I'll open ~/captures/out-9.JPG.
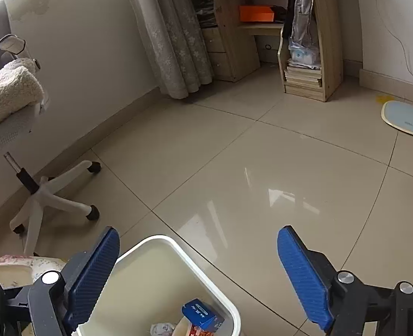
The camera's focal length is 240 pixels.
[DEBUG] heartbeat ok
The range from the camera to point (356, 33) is 0.881 m.
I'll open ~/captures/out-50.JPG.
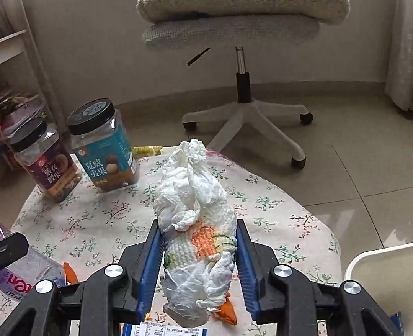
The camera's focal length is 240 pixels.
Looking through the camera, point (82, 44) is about 1.024 m away.
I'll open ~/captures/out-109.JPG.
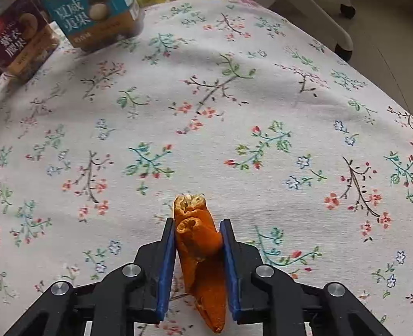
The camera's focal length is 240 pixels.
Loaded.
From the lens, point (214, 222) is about 0.145 m away.
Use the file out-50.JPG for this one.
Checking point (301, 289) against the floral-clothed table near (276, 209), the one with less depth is point (301, 289).
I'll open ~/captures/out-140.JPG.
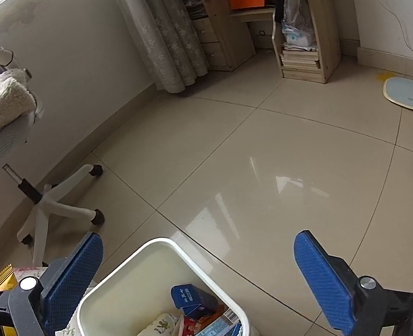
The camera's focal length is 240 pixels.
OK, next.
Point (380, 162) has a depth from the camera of 0.568 m.
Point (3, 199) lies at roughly 0.968 m from the camera.
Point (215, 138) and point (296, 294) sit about 0.650 m from each other.
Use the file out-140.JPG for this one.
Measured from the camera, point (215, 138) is 0.931 m away.
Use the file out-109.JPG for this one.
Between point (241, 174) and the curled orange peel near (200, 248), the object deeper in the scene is point (241, 174).
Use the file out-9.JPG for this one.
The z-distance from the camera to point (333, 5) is 0.782 m.
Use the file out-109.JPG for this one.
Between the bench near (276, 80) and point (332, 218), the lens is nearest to point (332, 218).
